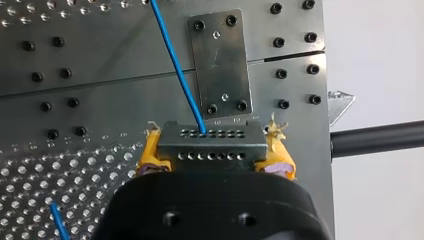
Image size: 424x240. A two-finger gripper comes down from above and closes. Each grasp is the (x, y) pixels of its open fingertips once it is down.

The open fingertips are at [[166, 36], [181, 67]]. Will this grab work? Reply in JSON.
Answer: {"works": false, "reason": "too_narrow"}

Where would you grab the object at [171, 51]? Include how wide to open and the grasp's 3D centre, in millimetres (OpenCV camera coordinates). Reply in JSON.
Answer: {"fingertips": [[160, 58], [185, 46]], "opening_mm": 26, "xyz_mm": [-38, -72, 287]}

